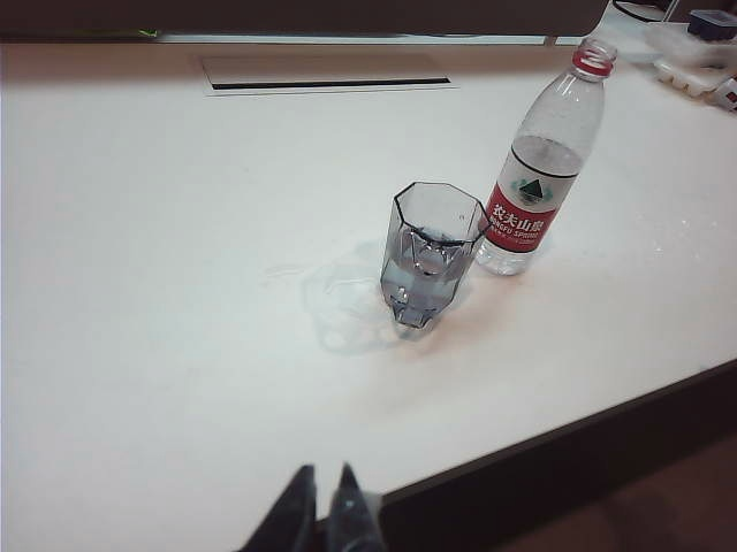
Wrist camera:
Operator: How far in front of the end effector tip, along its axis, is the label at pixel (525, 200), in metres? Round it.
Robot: 0.39 metres
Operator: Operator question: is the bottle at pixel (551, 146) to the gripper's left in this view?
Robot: no
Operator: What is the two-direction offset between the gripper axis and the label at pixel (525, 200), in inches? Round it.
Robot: right 5 inches, down 4 inches
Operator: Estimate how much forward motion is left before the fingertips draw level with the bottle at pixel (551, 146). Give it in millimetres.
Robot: 375 millimetres
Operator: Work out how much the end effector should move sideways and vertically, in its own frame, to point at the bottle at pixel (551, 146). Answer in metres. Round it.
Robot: right 0.15 metres, down 0.04 metres
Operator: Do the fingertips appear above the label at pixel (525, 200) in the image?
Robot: no
